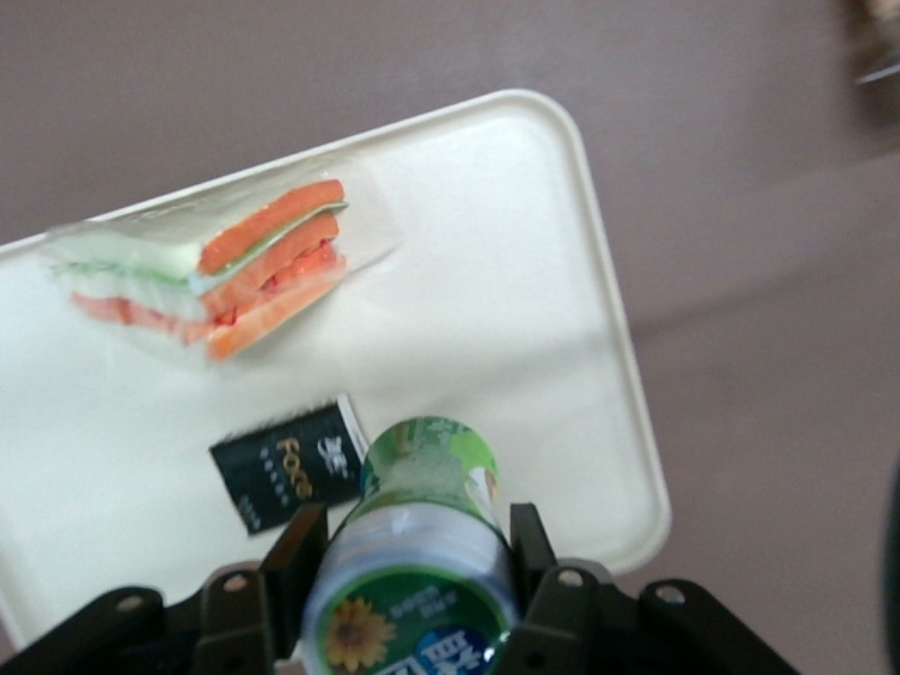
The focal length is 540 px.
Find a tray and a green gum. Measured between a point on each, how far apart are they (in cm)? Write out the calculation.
Tray: at (491, 283), depth ~ 29.1 cm
Green gum: at (422, 526), depth ~ 12.9 cm
Offset across the image ~ 7.9 cm
Depth offset = 29.1 - 12.9 = 16.2 cm
Straight-line distance = sqrt(offset across the image**2 + depth offset**2) = sqrt(7.9**2 + 16.2**2) = 18.0 cm
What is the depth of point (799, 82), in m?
0.276
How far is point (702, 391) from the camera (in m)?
0.304
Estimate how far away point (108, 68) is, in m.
0.274
